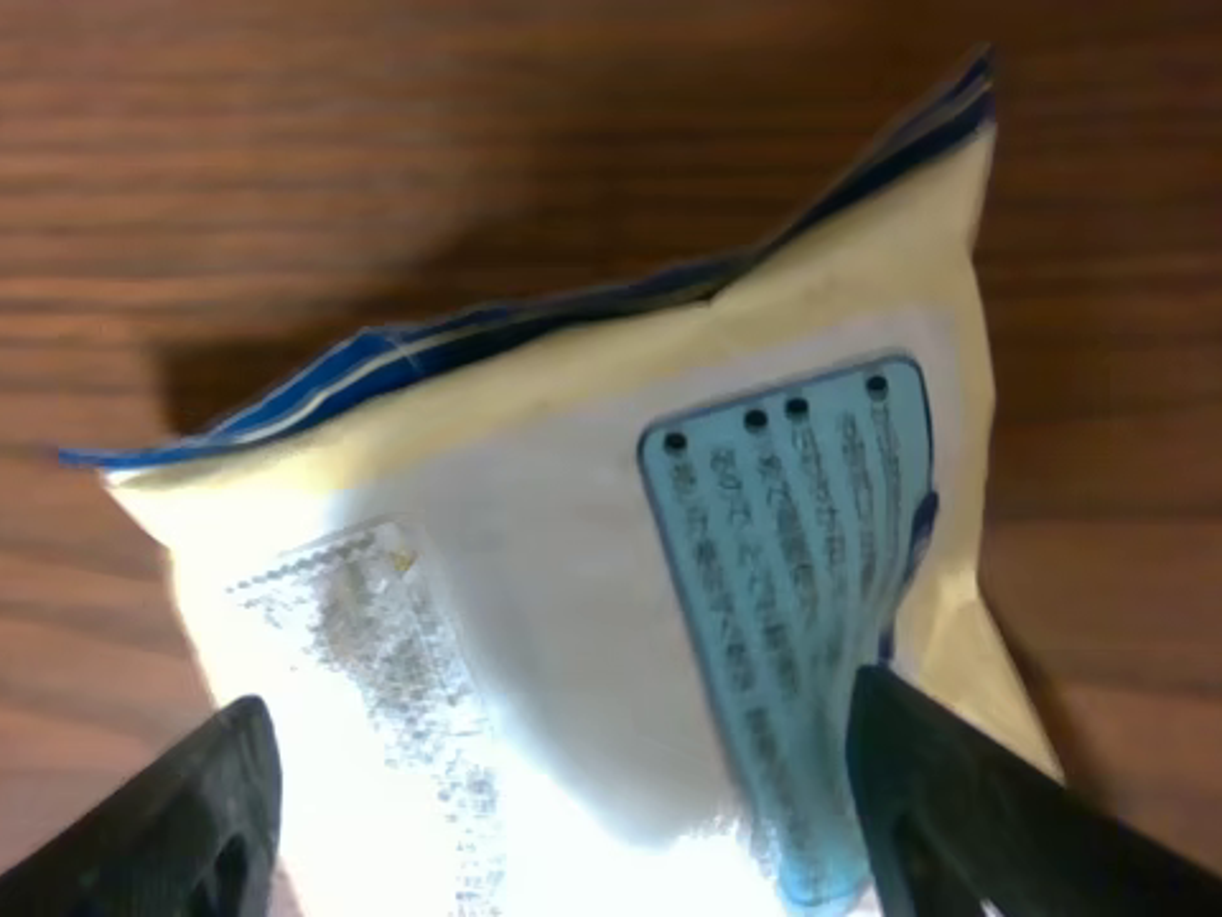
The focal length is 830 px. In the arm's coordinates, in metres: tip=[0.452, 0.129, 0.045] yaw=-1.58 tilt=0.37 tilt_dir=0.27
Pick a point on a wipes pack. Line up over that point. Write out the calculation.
Wipes pack: pixel (561, 536)
Going straight down, the gripper lands at: (547, 722)
Error right in the image ≈ 0.002 m
Error up in the image ≈ 0.024 m
Image right, in the arm's axes = (cos(yaw), sin(yaw)) = (cos(-1.58), sin(-1.58)) = (-0.009, -1.000)
Image up, in the arm's axes = (-sin(yaw), cos(yaw)) = (1.000, -0.009)
Move = error right * image right + error up * image up = 0.002 * (-0.009, -1.000) + 0.024 * (1.000, -0.009) = (0.024, -0.002) m
Target = tip + move = (0.452, 0.129) + (0.024, -0.002) = (0.476, 0.127) m
Length of the move = sqrt(0.024^2 + (-0.002)^2) = 0.024 m
Lined up before the move (within 0.02 m)? 0.024 >= 0.02, so no
